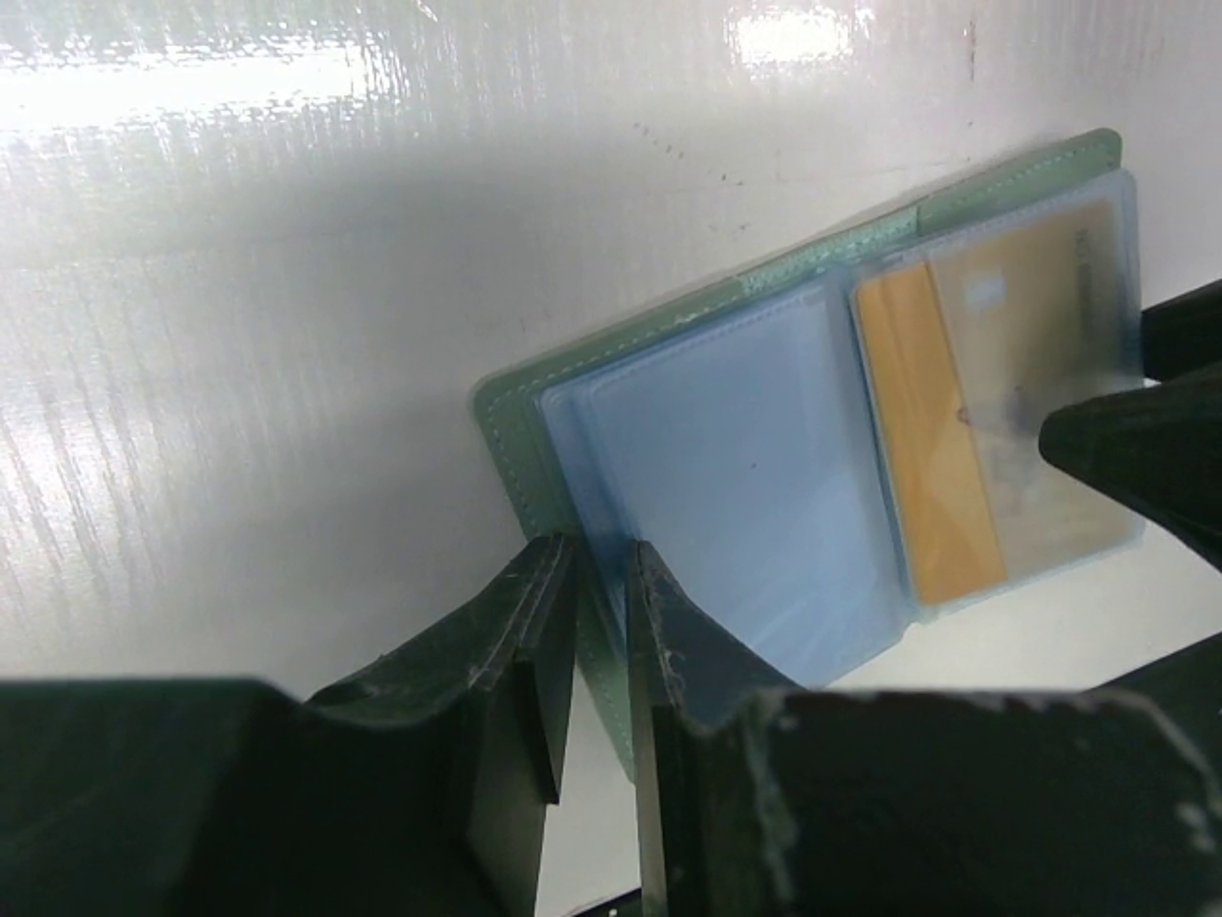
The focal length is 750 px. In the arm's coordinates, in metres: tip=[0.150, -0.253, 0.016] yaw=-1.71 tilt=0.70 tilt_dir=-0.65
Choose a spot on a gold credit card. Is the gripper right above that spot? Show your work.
Gold credit card: pixel (995, 333)
Going straight down, the gripper lands at: (590, 540)
Offset right in the picture ≈ 0.093 m
Offset up in the picture ≈ 0.039 m
Picture right, in the arm's axes = (cos(yaw), sin(yaw)) = (cos(-1.71), sin(-1.71)) = (-0.139, -0.990)
Picture up, in the arm's axes = (-sin(yaw), cos(yaw)) = (0.990, -0.139)
Move = offset right × picture right + offset up × picture up = 0.093 × (-0.139, -0.990) + 0.039 × (0.990, -0.139) = (0.026, -0.097) m
Target = tip + move = (0.150, -0.253) + (0.026, -0.097) = (0.176, -0.350) m
Distance to move = √(0.026² + (-0.097)²) = 0.100 m
Lined up (within 0.02 m)? 0.100 ≥ 0.02, so no
